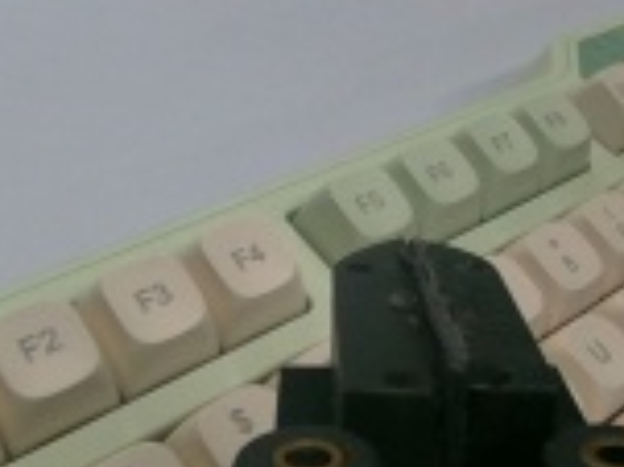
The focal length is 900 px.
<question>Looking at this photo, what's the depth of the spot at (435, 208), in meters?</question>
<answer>Around 0.171 m.</answer>
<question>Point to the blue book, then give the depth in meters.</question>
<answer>I can't see the blue book here.</answer>
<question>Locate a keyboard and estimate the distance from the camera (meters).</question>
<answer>(59, 353), 0.127 m</answer>
